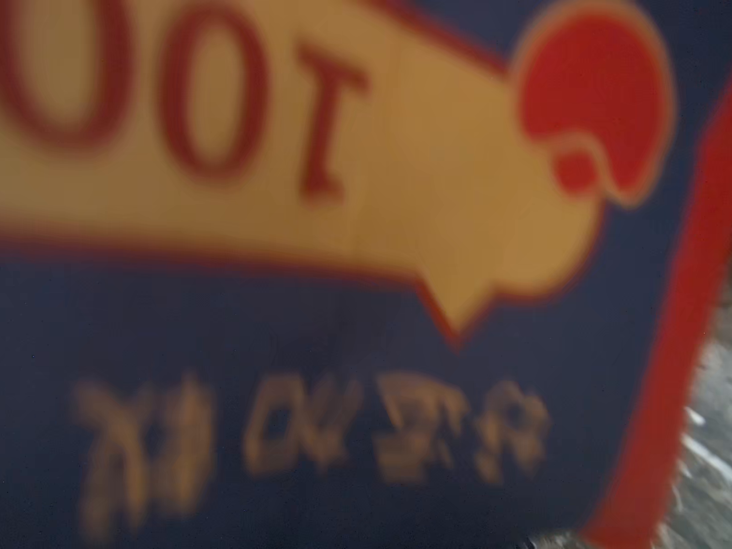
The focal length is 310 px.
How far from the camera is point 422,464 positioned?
7.2cm

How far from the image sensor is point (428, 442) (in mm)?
73

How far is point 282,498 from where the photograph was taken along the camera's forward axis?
0.205ft

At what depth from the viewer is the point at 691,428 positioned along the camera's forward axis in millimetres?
123

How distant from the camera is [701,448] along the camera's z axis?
0.121 metres

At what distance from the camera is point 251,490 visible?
6.0 centimetres

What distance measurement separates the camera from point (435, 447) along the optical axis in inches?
2.90

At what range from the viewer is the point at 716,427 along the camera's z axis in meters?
0.116

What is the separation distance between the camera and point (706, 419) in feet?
0.386
